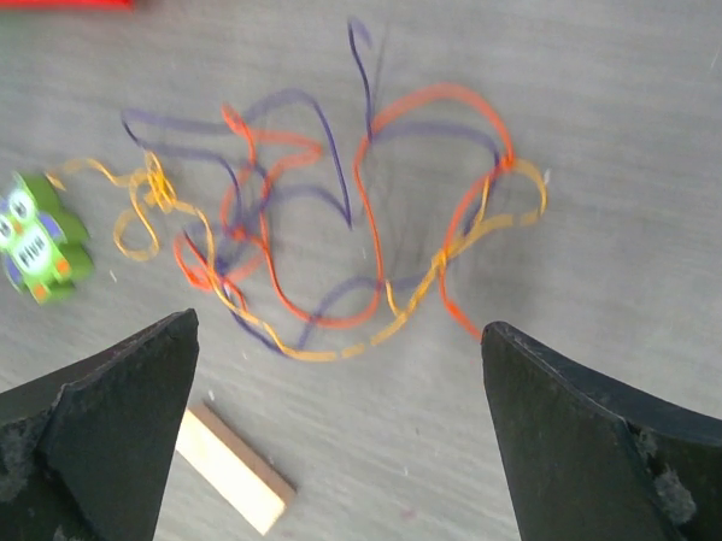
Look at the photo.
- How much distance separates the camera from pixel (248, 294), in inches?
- 11.2 in.
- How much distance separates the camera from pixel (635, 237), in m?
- 0.224 m.
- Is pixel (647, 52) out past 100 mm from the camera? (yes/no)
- Yes.
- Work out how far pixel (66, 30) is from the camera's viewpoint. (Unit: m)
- 0.310 m.
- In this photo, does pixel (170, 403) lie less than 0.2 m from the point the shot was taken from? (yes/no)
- Yes.
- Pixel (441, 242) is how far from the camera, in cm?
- 25.0 cm.
